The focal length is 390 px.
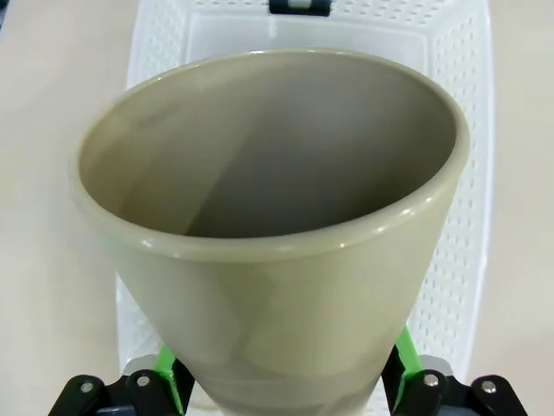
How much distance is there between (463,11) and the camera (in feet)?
0.702

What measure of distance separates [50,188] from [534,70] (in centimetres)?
43.8

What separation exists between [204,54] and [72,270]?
0.197 meters

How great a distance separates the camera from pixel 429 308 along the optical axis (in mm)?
258

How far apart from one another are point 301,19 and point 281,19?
0.016 m

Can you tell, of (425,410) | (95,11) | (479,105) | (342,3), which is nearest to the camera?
(425,410)

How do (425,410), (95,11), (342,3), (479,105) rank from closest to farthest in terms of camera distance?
(425,410) < (479,105) < (342,3) < (95,11)

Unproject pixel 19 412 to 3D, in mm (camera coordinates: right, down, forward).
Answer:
(-245, 192, 269)

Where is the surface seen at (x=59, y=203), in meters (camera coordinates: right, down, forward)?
(-0.173, -0.004, 0.272)

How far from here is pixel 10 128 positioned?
0.881 ft

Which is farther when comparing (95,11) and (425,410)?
(95,11)

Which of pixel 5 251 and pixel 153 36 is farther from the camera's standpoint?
pixel 5 251

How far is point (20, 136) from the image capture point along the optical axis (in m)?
0.269

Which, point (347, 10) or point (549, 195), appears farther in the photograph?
point (549, 195)

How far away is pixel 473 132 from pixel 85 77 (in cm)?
28.8

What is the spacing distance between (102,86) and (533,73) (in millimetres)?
378

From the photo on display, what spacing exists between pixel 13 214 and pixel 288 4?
272mm

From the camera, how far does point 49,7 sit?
0.269 m

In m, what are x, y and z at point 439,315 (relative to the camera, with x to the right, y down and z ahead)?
(0.111, 0.073, 0.240)

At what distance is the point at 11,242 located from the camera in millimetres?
269

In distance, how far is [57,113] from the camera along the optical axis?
0.888 feet

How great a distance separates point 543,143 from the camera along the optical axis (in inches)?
11.40

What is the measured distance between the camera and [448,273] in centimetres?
23.6
